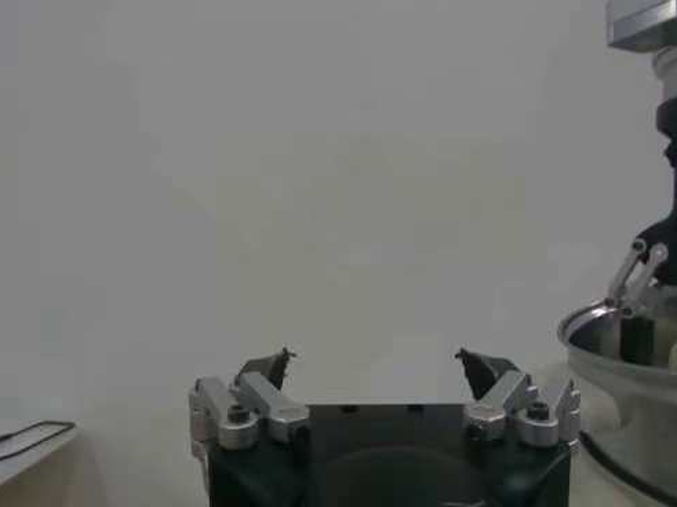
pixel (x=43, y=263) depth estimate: 0.652 meters
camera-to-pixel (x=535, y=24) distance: 0.599 meters
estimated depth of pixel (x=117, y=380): 0.658 meters
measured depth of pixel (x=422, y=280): 0.627 meters
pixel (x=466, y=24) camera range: 0.605 meters
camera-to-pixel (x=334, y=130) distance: 0.621 meters
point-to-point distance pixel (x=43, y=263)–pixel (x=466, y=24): 0.677 meters
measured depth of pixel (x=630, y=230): 0.605 meters
